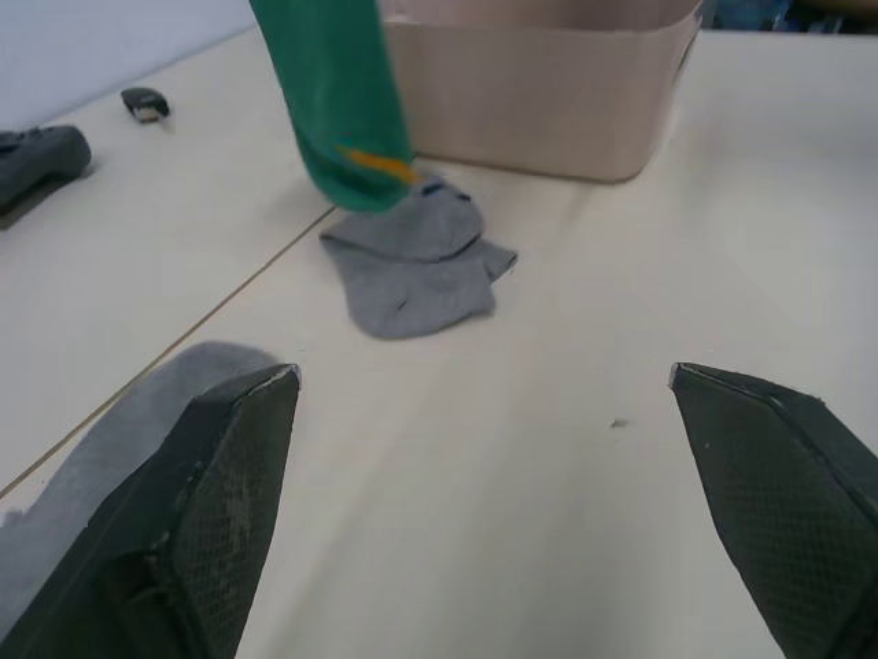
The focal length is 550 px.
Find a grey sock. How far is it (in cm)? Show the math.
Pixel: (416, 264)
Edges: (346, 289), (480, 237)
Size in the image = √((480 − 346)² + (289 − 237)²) = 144 px
Actual size ≈ 8.6 cm
Distance from the camera = focal length × actual size / size in the image = 550 × 8.6 / 144 = 32.8 cm
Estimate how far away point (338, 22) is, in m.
0.23
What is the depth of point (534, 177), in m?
0.38
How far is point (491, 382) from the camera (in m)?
0.25
